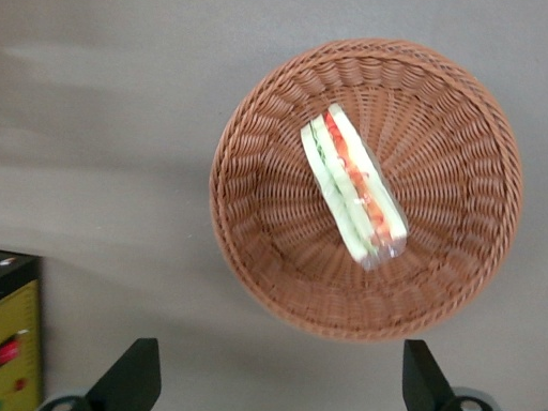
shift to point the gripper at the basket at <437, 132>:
right 14cm and up 9cm
